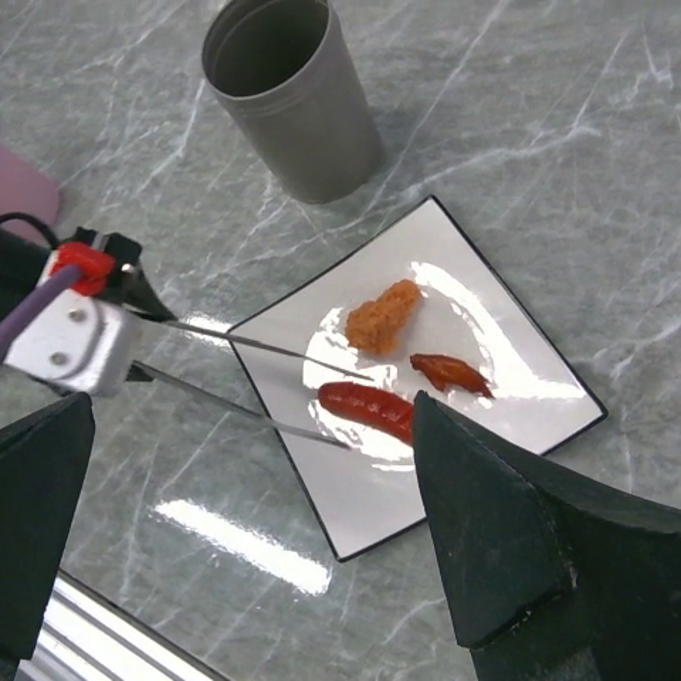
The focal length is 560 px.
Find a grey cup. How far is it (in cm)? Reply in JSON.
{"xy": [278, 67], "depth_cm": 47.3}
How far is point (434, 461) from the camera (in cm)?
12.7
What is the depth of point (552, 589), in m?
0.074
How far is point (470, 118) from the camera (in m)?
0.489
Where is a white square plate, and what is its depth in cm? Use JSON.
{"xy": [363, 488], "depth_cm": 42.4}
